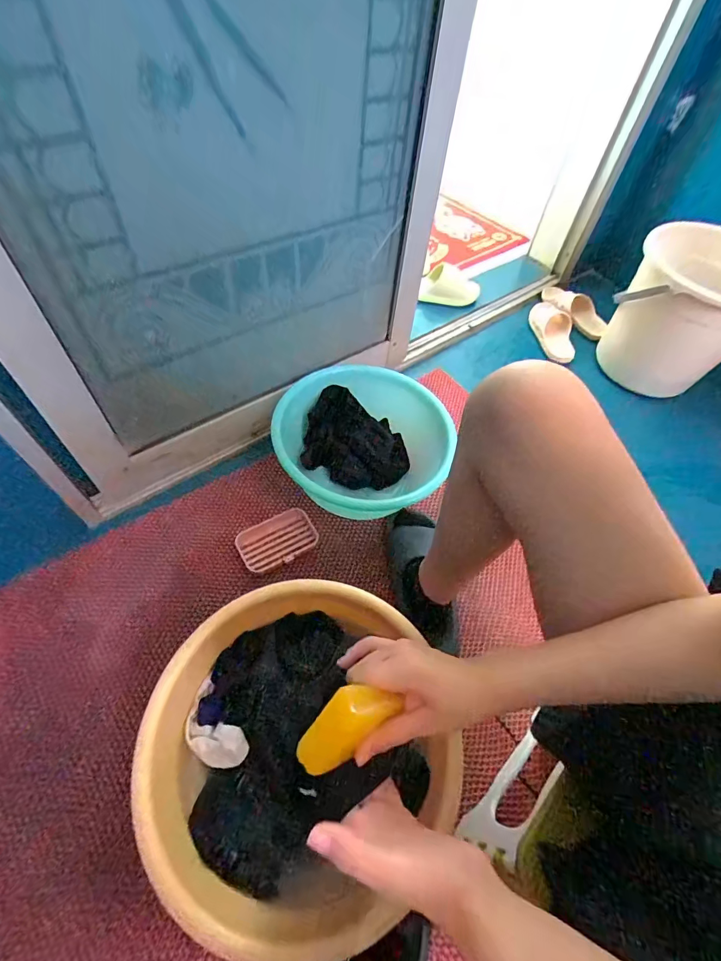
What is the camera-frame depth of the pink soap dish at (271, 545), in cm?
75.0
